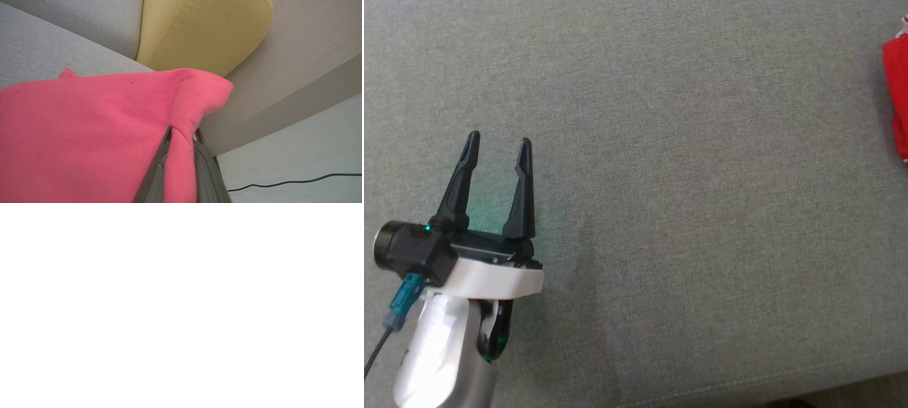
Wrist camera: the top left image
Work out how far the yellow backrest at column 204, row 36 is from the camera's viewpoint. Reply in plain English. It's 391 millimeters away.
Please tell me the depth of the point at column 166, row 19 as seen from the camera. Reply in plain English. It's 370 millimeters away.
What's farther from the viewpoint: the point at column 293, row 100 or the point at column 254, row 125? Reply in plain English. The point at column 254, row 125 lies farther out.
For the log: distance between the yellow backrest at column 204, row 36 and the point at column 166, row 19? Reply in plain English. I'd say 111 millimeters.
